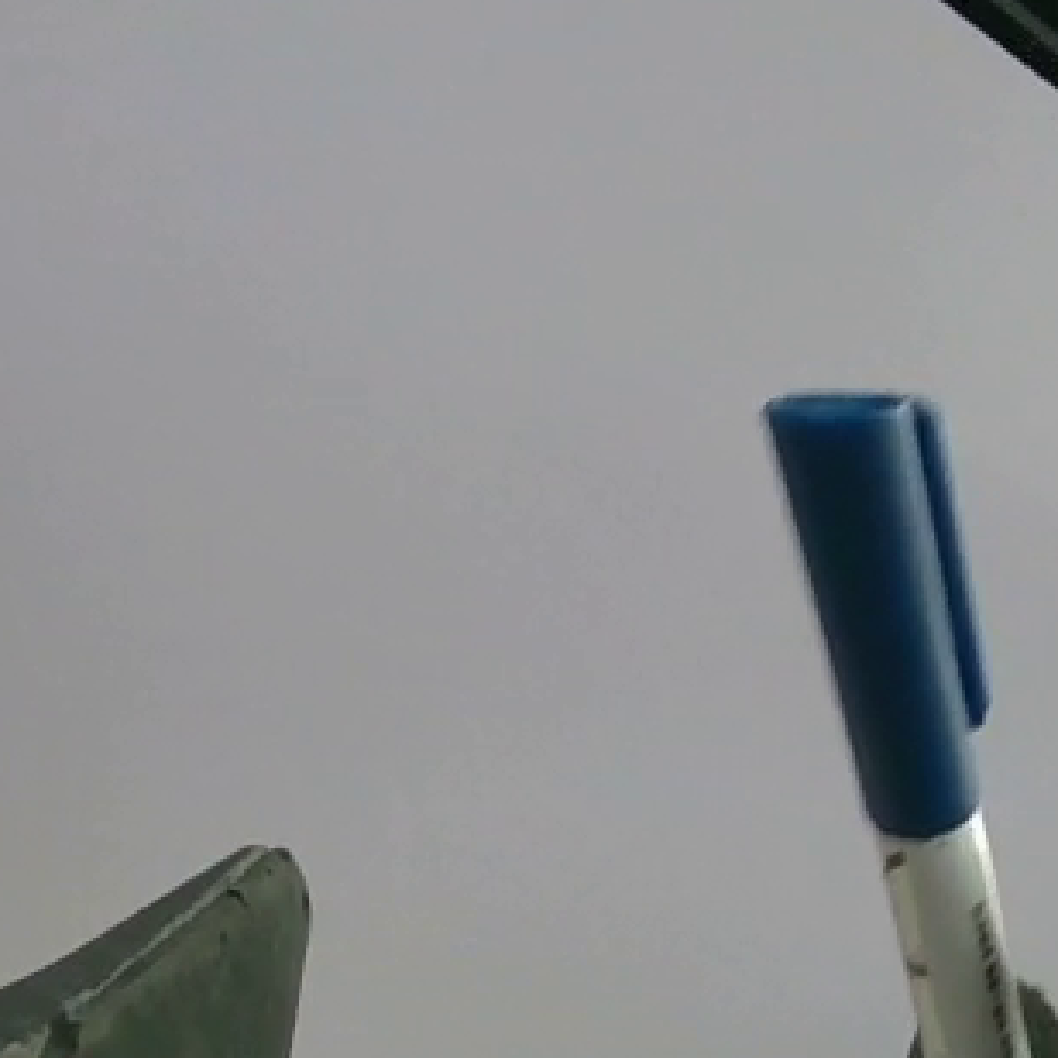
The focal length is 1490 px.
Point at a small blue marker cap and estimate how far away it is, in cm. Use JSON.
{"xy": [857, 441], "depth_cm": 12.0}
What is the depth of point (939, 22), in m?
0.794
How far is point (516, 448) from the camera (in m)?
0.774
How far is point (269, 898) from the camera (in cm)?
13.9
